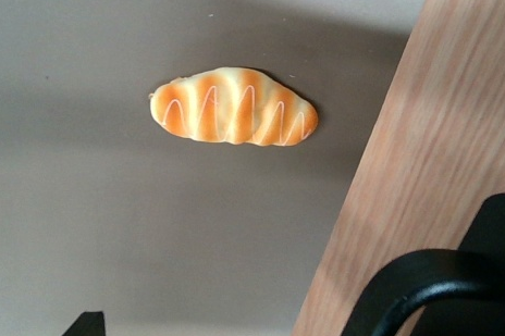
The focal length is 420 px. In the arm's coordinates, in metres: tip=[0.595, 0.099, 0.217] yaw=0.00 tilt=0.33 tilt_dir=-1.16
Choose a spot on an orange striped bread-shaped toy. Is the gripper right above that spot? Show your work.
Orange striped bread-shaped toy: at (233, 107)
Going straight down, the gripper lands at: (207, 123)
Gap right in the picture ≈ 0.020 m
Gap up in the picture ≈ 0.012 m
Picture right, in the arm's axes = (cos(yaw), sin(yaw)) = (cos(0.00), sin(0.00)) = (1.000, 0.000)
Picture up, in the arm's axes = (-sin(yaw), cos(yaw)) = (0.000, 1.000)
Move = gap right × picture right + gap up × picture up = 0.020 × (1.000, 0.000) + 0.012 × (0.000, 1.000) = (0.020, 0.012) m
Target = tip + move = (0.595, 0.099) + (0.020, 0.012) = (0.615, 0.111) m
Length of the move = √(0.020² + 0.012²) = 0.023 m
Lined up (within 0.02 m)? 0.023 ≥ 0.02, so no
